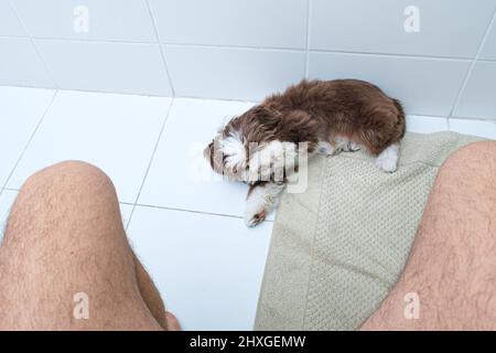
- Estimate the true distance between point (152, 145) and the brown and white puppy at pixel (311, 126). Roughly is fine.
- Around 34 cm.
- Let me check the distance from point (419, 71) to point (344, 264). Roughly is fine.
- Around 38 cm.
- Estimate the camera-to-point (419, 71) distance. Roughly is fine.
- Around 107 cm.
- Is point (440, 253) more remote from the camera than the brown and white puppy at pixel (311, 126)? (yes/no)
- No.
